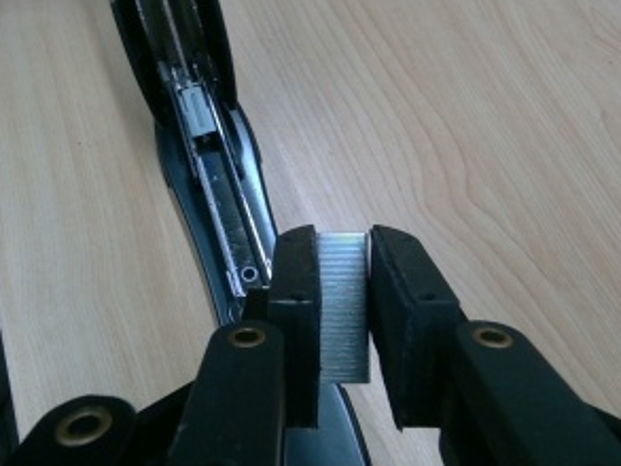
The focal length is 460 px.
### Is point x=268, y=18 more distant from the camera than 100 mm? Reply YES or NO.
YES

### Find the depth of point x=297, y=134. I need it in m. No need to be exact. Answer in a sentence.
The distance from the camera to point x=297, y=134 is 0.27 m.

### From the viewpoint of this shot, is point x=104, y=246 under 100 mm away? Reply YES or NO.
NO

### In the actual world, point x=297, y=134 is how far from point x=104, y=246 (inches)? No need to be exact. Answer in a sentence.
Between point x=297, y=134 and point x=104, y=246, the distance is 5 in.

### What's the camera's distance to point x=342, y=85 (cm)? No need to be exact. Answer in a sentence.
Point x=342, y=85 lies at roughly 28 cm from the camera.

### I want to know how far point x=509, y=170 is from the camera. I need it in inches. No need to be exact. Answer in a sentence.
Looking through the camera, point x=509, y=170 is about 10 in away.

